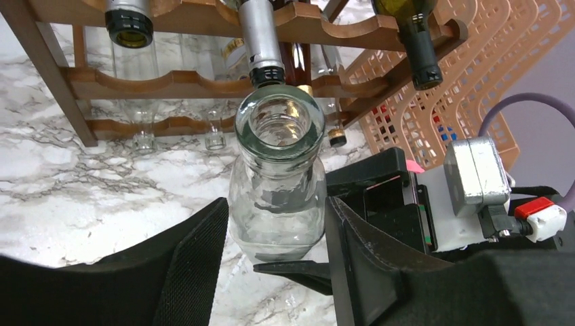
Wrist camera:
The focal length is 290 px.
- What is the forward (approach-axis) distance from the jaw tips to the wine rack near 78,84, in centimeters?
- The forward distance from the fingertips along the tool axis to the wine rack near 78,84 is 15.7 cm.
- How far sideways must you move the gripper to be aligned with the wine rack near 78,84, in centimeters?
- The left/right gap between the gripper fingers and the wine rack near 78,84 measures 19.2 cm to the left.
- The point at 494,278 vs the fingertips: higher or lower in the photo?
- The point at 494,278 is lower in the photo.
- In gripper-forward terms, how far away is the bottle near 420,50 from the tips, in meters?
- Along the tool axis, the bottle near 420,50 sits beyond the tool tip by 0.214 m.
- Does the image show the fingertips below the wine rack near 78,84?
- Yes.
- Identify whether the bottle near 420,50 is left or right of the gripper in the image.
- Horizontally, the bottle near 420,50 is offset from the gripper to the right.
